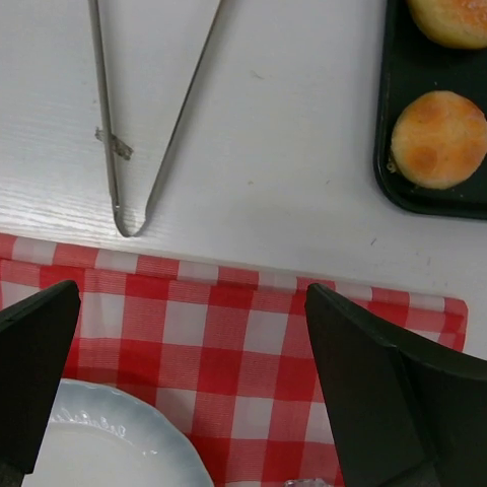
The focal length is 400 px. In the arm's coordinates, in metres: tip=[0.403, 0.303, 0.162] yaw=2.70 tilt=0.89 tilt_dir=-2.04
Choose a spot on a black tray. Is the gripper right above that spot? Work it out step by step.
Black tray: at (418, 66)
Going straight down, the gripper lands at: (193, 271)
Gap right in the picture ≈ 0.171 m
Gap up in the picture ≈ 0.155 m
Picture right, in the arm's axes = (cos(yaw), sin(yaw)) = (cos(2.70), sin(2.70)) = (-0.904, 0.427)
Picture up, in the arm's axes = (-sin(yaw), cos(yaw)) = (-0.427, -0.904)
Move = gap right × picture right + gap up × picture up = 0.171 × (-0.904, 0.427) + 0.155 × (-0.427, -0.904) = (-0.221, -0.067) m
New position = tip + move = (0.403, 0.303) + (-0.221, -0.067) = (0.182, 0.236) m
Distance to move = √((-0.221)² + (-0.067)²) = 0.231 m
Lined up (within 0.02 m)? 0.231 ≥ 0.02, so no
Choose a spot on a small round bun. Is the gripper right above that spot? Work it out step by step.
Small round bun: at (441, 132)
Going straight down, the gripper lands at: (193, 271)
Gap right in the picture ≈ 0.167 m
Gap up in the picture ≈ 0.094 m
Picture right, in the arm's axes = (cos(yaw), sin(yaw)) = (cos(2.70), sin(2.70)) = (-0.904, 0.427)
Picture up, in the arm's axes = (-sin(yaw), cos(yaw)) = (-0.427, -0.904)
Move = gap right × picture right + gap up × picture up = 0.167 × (-0.904, 0.427) + 0.094 × (-0.427, -0.904) = (-0.191, -0.014) m
New position = tip + move = (0.403, 0.303) + (-0.191, -0.014) = (0.212, 0.289) m
Distance to move = √((-0.191)² + (-0.014)²) = 0.192 m
Lined up (within 0.02 m)? 0.192 ≥ 0.02, so no
